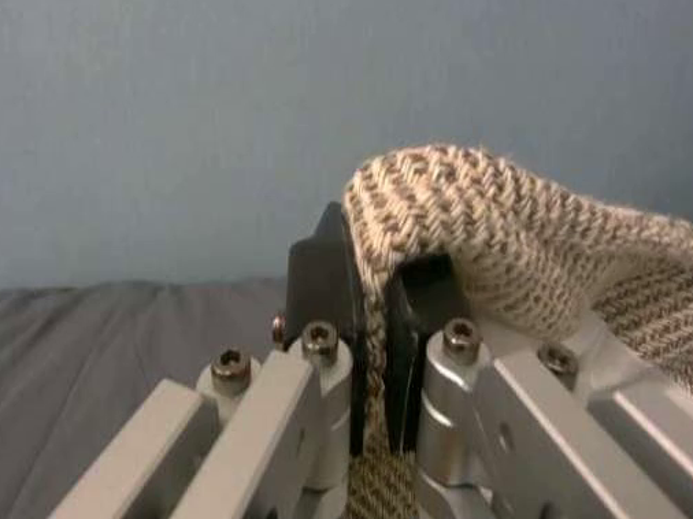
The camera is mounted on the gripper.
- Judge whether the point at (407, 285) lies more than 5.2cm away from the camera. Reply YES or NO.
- YES
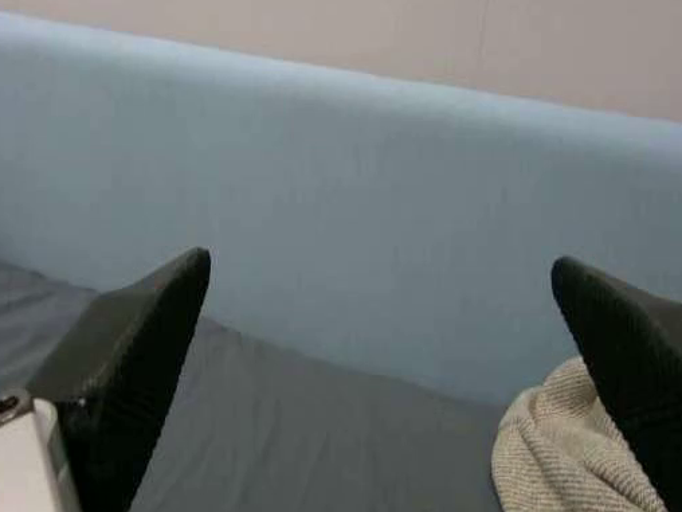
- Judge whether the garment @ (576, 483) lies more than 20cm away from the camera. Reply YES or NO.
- YES
